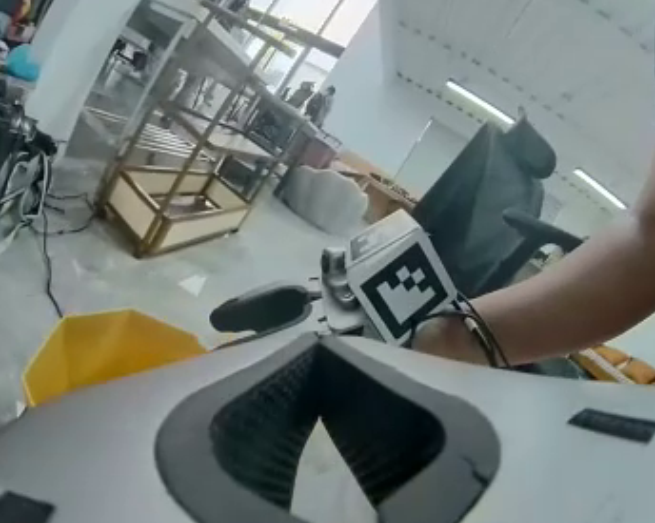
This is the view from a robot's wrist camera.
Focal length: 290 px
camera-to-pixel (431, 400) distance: 0.07 m
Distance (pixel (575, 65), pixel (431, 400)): 3.80 m
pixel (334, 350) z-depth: 0.10 m
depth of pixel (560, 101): 2.74 m
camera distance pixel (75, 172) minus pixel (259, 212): -1.10 m
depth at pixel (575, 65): 2.00 m
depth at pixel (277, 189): 2.69 m
